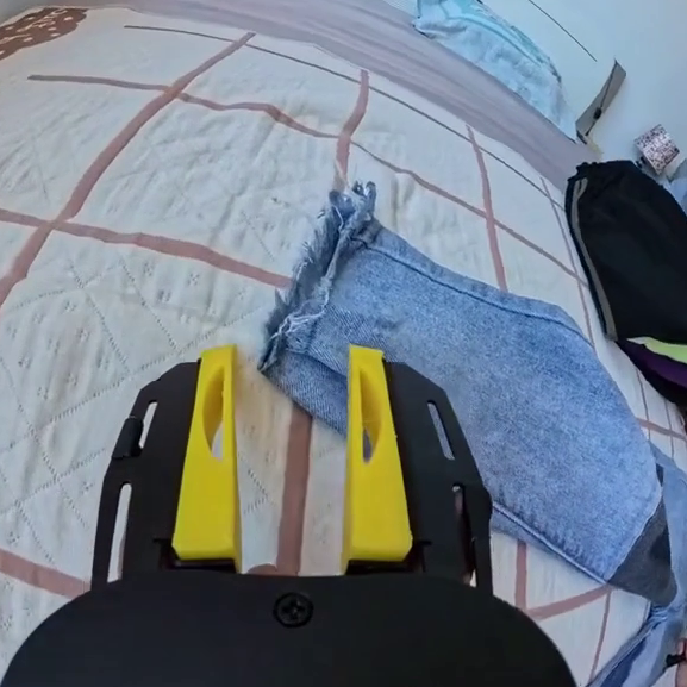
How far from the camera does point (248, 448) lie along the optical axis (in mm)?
160

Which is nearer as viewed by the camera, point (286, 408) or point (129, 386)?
point (129, 386)

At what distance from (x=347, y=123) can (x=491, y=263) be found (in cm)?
21.4

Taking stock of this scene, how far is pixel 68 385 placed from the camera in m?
0.128

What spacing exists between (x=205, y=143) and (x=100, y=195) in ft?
0.330

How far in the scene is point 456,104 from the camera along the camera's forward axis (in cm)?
54.6

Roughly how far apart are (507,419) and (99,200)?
0.342m

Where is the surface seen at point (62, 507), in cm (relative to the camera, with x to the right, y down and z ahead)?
(-12.9, 7.9, 10.7)

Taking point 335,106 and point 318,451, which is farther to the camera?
point 335,106

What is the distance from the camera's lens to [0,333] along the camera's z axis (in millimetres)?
115

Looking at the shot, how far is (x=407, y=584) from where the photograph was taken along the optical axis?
5.1 centimetres

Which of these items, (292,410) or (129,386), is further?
(292,410)

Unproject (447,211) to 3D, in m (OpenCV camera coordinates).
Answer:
(0.110, -0.135, 0.327)

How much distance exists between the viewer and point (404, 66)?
0.543m

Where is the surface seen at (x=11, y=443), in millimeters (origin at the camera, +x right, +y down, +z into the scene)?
(-159, 49, 103)

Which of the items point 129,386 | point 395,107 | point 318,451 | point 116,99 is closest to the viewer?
point 129,386

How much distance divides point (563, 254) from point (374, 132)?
1.073ft

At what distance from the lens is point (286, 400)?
0.585 ft

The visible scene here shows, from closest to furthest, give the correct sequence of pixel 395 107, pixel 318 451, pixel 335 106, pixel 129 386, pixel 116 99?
pixel 129 386 → pixel 318 451 → pixel 116 99 → pixel 335 106 → pixel 395 107

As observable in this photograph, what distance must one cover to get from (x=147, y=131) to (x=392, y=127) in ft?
0.933

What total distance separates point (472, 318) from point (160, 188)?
26.1cm

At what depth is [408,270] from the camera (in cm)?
26.3

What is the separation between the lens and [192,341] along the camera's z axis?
16.6 centimetres
